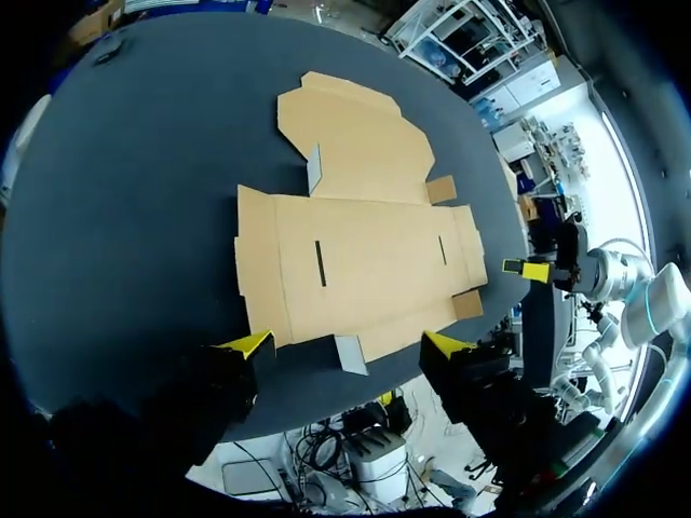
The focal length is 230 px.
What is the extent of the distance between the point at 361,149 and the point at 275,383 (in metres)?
0.282

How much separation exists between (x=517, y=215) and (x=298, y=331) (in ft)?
2.371

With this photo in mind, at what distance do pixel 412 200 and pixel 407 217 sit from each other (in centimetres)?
3.2

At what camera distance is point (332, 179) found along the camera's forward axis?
0.241 m

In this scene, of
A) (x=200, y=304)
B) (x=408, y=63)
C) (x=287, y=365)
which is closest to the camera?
(x=200, y=304)

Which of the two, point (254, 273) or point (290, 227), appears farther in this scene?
point (290, 227)

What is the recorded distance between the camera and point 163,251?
0.479 ft

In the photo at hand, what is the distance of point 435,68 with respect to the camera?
2.210 m

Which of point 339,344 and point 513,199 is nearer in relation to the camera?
point 339,344

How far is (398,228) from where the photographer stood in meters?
0.276

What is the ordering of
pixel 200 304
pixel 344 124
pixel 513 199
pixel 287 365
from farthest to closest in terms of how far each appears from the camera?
pixel 513 199 > pixel 344 124 > pixel 287 365 > pixel 200 304

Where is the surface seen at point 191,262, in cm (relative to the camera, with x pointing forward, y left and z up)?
(15.8, 13.0, -0.8)

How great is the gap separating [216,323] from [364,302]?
0.144 m

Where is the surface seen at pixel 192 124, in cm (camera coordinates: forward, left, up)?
(17.2, 16.4, 13.7)

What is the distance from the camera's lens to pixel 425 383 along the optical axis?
1.226 meters

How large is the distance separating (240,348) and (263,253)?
4.11 inches

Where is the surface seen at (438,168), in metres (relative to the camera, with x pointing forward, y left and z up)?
(0.359, -0.160, 0.148)

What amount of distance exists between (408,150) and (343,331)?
279 mm

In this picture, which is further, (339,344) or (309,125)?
(309,125)

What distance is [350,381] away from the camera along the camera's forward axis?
0.676 feet

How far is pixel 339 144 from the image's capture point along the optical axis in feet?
0.845

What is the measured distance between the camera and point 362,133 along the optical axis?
11.07 inches

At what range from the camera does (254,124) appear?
20.8 centimetres
